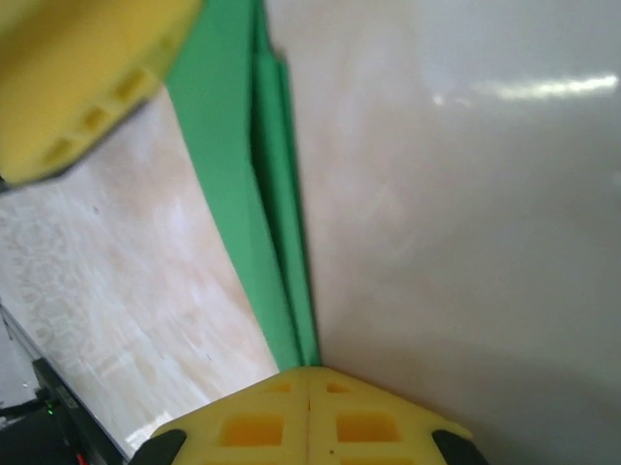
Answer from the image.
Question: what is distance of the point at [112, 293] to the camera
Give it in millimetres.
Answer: About 178 millimetres

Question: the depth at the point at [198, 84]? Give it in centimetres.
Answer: About 8.6 centimetres

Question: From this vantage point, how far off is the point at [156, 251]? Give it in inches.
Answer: About 5.2 inches

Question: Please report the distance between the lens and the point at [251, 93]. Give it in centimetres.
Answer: About 7.7 centimetres

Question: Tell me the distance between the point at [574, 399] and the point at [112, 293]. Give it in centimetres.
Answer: About 17.8 centimetres

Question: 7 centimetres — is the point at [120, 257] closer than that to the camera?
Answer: No

